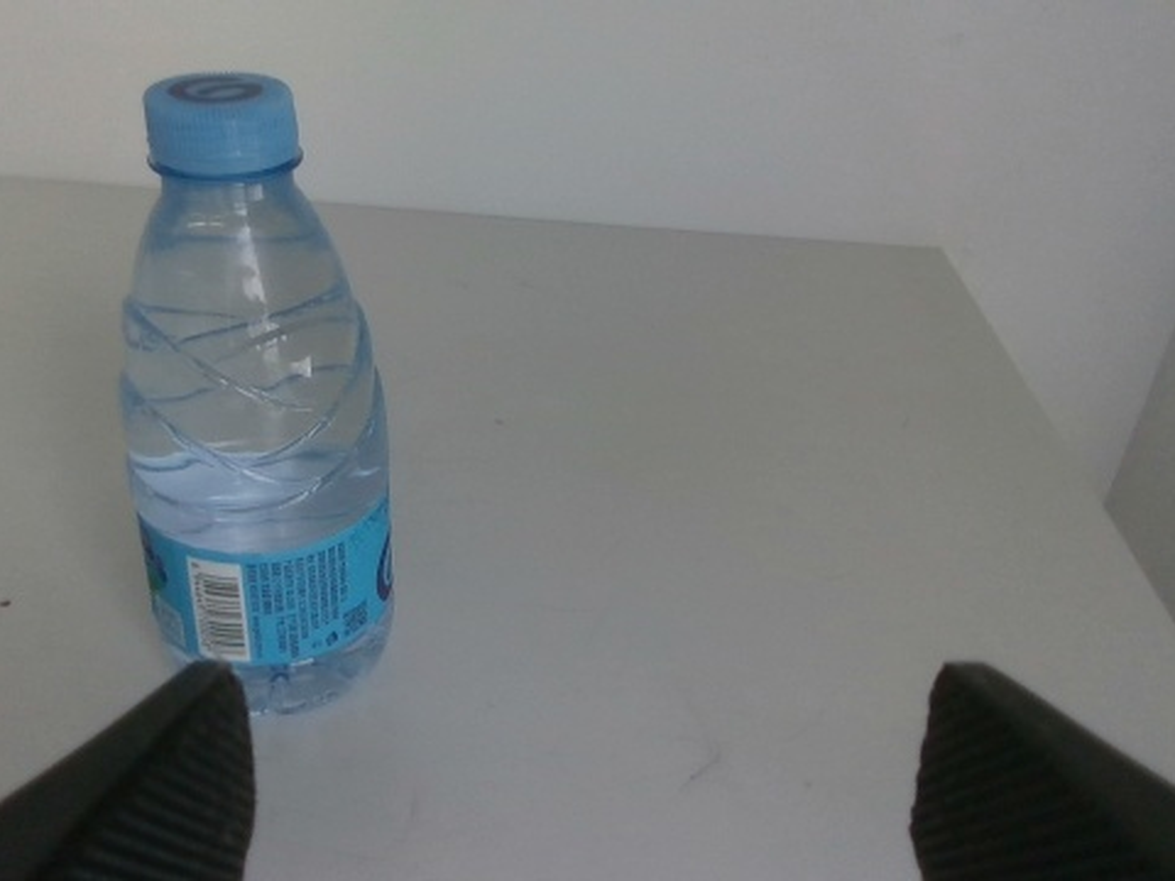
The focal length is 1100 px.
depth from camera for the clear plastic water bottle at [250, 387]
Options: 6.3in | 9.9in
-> 9.9in
